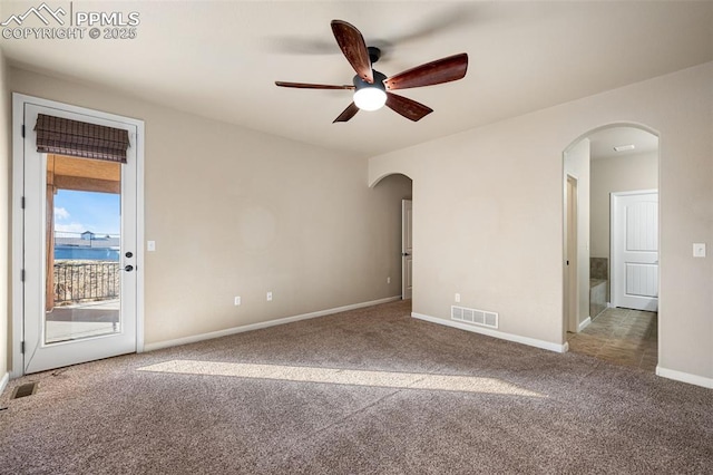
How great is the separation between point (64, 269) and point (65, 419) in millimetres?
1522

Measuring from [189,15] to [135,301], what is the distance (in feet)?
9.29

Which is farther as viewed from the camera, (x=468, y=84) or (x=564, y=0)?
(x=468, y=84)

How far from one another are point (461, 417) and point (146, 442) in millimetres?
2057

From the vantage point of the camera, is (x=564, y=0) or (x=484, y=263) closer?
(x=564, y=0)

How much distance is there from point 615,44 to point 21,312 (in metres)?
5.40

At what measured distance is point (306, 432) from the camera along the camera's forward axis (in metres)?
2.04

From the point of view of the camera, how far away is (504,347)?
3615mm

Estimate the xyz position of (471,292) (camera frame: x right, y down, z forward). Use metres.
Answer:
(1.57, 0.75, 4.27)

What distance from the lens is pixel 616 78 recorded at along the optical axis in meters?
2.87

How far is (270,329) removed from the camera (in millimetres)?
4312

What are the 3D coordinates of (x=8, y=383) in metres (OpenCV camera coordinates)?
(-2.97, 1.24, 2.67)

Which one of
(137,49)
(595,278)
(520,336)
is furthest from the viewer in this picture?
(595,278)

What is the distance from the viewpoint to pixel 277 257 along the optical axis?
459 centimetres

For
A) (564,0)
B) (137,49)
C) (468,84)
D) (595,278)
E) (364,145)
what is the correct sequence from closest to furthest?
1. (564,0)
2. (137,49)
3. (468,84)
4. (364,145)
5. (595,278)

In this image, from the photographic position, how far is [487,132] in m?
4.08

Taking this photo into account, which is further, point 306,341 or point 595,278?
point 595,278

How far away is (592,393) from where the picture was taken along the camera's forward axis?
2.55 metres

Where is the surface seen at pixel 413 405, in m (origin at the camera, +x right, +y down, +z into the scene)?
(0.43, 1.27, 2.37)

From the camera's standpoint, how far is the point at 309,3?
198 cm

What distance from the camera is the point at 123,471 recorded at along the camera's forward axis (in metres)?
1.70

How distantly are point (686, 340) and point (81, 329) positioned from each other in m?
5.65

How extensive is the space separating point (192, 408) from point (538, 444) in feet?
7.76
